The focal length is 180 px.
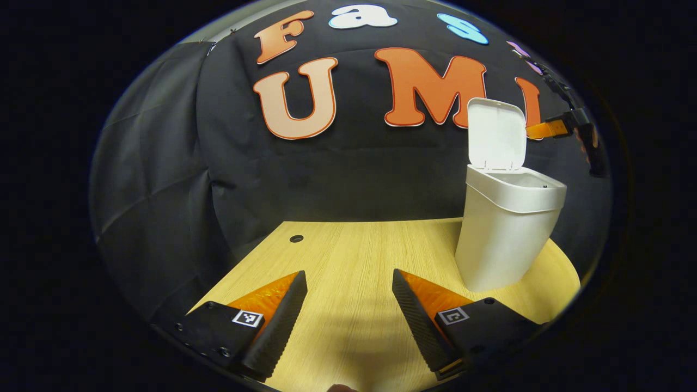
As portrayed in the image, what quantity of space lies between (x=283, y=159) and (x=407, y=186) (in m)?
0.415

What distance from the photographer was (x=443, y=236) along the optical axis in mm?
512

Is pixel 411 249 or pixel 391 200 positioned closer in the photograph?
pixel 411 249

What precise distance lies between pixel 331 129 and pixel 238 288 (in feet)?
1.894

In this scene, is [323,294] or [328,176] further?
[328,176]

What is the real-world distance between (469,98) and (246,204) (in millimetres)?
874

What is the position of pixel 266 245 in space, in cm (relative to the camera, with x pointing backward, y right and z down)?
(-56.5, -29.8, 19.2)

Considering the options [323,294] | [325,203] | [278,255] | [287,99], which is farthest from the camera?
[325,203]

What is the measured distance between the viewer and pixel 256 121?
0.458 meters

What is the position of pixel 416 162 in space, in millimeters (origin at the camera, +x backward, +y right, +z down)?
(-491, 206, -127)

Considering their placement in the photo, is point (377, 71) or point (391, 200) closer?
point (377, 71)

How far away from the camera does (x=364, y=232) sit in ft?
1.956

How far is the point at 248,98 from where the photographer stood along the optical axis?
16.09 inches

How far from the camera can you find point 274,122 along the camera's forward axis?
0.452 m

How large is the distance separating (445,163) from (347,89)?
1.252 feet

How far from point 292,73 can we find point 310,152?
29.8 cm

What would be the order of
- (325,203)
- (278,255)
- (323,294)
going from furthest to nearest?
1. (325,203)
2. (278,255)
3. (323,294)

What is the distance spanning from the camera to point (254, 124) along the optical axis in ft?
1.519

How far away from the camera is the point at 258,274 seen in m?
0.417

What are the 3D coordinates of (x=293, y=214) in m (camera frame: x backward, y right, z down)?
(-0.659, -0.215, 0.069)

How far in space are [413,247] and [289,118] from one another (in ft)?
1.881

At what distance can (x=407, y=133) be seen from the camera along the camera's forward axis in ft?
1.457

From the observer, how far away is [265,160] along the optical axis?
1.763 feet
